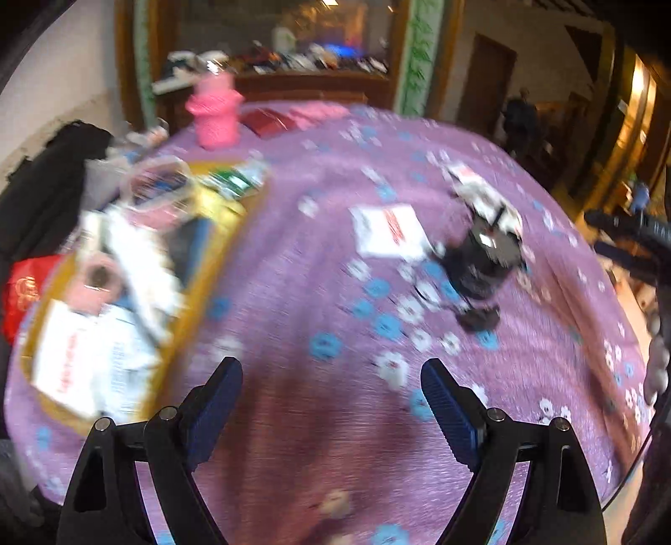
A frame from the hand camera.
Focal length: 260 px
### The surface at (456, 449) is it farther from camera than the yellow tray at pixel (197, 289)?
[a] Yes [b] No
b

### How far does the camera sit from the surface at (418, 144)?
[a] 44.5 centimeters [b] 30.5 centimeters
a

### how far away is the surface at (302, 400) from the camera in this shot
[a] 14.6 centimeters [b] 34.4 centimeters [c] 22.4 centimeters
a

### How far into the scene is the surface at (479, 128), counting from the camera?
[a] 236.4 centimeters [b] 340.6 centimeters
b

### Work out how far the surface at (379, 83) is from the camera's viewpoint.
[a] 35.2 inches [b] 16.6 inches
a

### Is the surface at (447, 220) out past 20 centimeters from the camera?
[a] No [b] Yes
b

